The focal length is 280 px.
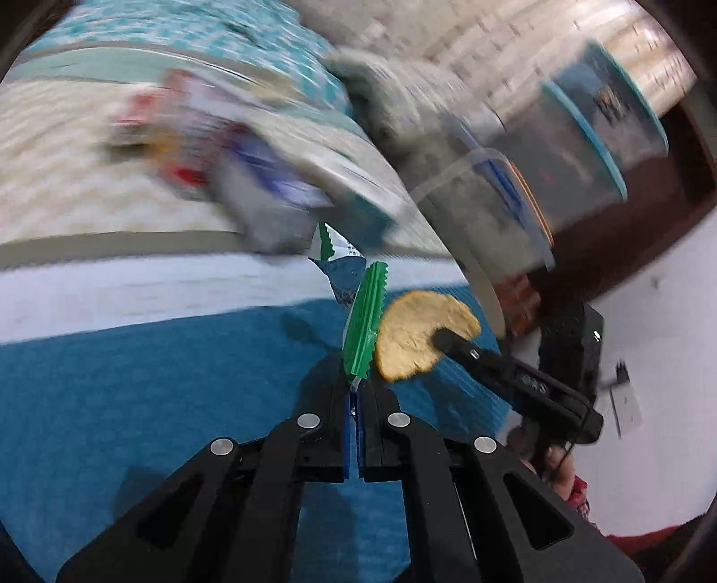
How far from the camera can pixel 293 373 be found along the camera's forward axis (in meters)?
0.169

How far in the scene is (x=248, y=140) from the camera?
0.167m

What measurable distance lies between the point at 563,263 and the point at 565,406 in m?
1.449

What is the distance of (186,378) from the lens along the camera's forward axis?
0.404ft

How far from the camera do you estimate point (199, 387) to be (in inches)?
4.95

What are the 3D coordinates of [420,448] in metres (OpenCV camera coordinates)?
(0.019, 0.039, 0.065)

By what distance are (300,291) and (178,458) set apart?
14.5 centimetres

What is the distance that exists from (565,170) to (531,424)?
26.17 inches

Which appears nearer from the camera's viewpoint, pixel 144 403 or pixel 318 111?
pixel 144 403

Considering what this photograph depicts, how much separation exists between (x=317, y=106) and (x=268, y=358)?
0.544 meters

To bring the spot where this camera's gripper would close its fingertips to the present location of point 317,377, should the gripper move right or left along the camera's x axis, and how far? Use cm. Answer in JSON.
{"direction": "left", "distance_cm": 2.2}

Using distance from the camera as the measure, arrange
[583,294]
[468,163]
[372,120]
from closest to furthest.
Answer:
[468,163] < [372,120] < [583,294]

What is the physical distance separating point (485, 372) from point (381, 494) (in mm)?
118

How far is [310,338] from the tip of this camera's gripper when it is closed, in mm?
68

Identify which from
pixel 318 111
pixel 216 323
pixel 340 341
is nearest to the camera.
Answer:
pixel 216 323

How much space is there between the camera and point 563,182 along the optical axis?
1.644 feet

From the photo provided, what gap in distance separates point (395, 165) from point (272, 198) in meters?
0.668

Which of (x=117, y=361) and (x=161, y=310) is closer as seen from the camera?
(x=117, y=361)

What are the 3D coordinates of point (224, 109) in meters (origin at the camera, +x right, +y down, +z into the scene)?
(-0.084, -0.127, 0.135)

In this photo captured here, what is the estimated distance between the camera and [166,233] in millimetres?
150

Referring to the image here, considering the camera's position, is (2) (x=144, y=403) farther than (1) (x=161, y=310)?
No

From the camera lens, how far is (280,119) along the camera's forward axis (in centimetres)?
34.7

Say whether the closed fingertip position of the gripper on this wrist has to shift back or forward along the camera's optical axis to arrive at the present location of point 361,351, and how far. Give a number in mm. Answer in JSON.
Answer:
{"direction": "back", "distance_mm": 21}

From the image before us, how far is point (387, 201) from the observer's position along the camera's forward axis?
214 millimetres

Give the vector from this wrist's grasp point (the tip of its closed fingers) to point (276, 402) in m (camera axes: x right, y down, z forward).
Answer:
(-0.044, 0.025, 0.022)

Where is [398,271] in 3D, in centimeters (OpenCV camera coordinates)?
(5.6, -3.5, 32.5)

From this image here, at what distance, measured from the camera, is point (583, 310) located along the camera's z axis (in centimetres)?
17.1
